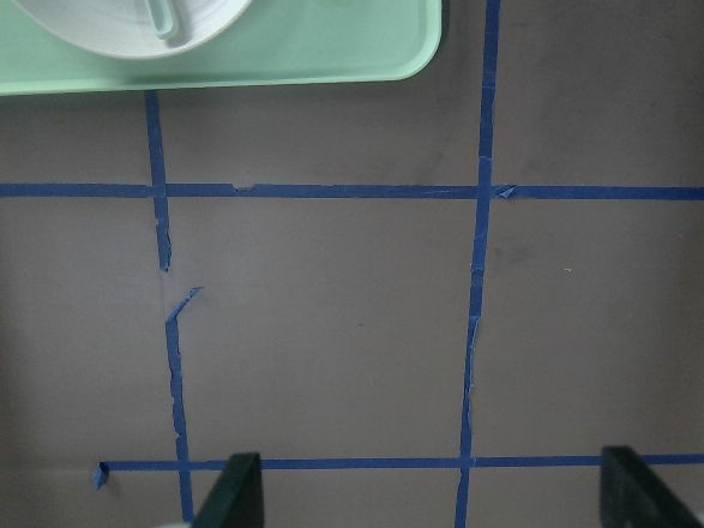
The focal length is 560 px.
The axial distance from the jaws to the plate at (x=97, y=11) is 23.8 cm.
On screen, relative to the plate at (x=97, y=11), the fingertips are lower.
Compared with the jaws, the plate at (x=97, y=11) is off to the left.
